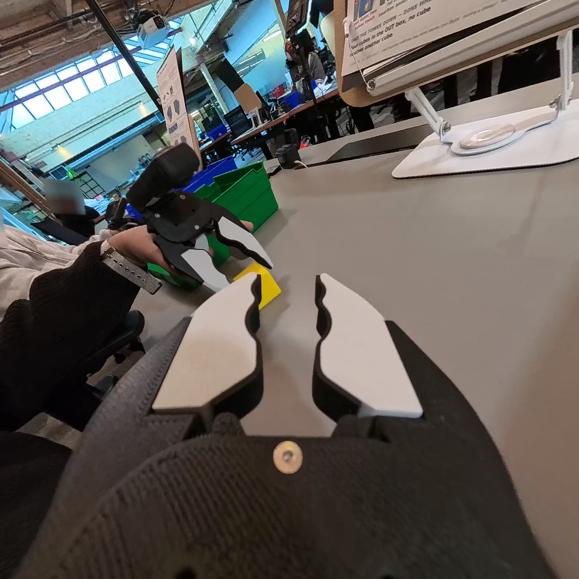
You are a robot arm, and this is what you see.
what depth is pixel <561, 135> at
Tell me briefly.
The distance from the camera to pixel <561, 135> is 293 millimetres.
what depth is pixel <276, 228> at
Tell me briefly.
The distance from the camera to pixel <276, 228> is 484 millimetres.
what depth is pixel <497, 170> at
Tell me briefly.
The distance from the camera to pixel <497, 170> is 306 millimetres.
